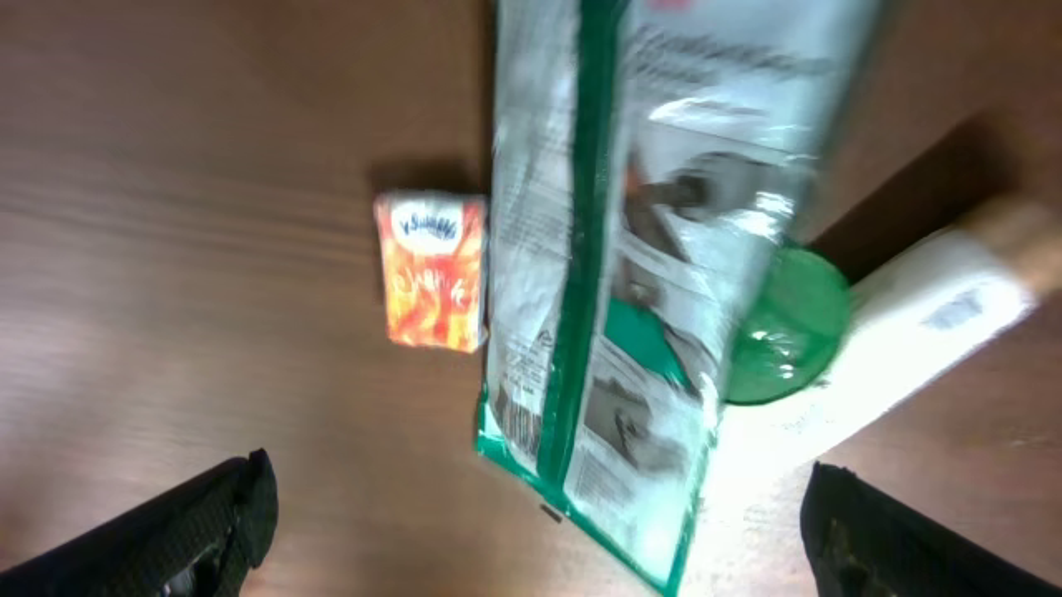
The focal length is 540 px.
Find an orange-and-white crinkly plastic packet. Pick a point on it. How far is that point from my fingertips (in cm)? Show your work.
Where the fingertips would meet: at (525, 494), depth ≈ 9.5 cm
Orange-and-white crinkly plastic packet: at (433, 239), depth ≈ 24.7 cm
Ahead = object depth − fingertip depth = 24.7 − 9.5 = 15.2 cm
Right of the fingertips ≈ -4.2 cm
Down from the fingertips ≈ -6.1 cm
Total distance = √(ahead² + right² + down²) = √(15.2² + (-4.2)² + (-6.1)²) = 16.9 cm
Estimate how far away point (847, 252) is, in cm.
26.6
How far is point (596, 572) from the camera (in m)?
0.352
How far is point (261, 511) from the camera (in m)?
0.097
